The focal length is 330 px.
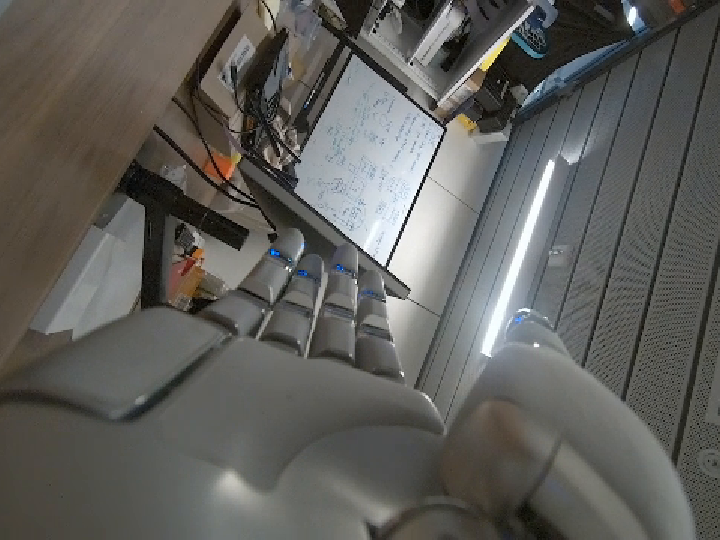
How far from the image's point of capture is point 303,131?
2053 millimetres

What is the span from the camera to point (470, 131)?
8.828ft

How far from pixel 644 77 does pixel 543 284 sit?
4.201ft

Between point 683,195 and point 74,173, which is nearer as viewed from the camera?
point 74,173

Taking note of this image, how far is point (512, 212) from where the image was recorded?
2.344 m

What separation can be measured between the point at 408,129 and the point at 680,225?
1581 millimetres

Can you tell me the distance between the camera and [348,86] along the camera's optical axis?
2.128 meters

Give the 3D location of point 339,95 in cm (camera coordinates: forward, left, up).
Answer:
(210.9, 11.1, 99.6)

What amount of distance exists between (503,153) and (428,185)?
2.672 ft

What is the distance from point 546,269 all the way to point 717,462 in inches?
42.57

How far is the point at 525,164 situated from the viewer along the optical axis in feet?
8.030

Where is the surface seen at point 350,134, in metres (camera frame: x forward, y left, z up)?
(2.116, 0.047, 0.781)

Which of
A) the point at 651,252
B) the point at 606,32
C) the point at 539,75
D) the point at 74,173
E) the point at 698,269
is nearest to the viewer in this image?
the point at 74,173

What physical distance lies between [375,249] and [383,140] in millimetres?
665

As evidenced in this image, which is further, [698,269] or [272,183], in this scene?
[698,269]

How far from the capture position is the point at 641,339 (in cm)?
120.8

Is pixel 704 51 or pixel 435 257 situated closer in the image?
pixel 704 51

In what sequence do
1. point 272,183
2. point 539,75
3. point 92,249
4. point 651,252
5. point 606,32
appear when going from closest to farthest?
point 92,249 < point 272,183 < point 651,252 < point 606,32 < point 539,75

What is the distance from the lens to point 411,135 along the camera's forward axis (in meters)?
2.250

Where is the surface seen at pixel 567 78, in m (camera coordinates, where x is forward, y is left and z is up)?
(2.295, -1.527, 1.295)

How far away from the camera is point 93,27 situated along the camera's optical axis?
12.22 inches

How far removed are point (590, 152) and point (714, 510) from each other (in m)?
1.742

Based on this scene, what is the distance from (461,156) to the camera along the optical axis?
268.8 centimetres
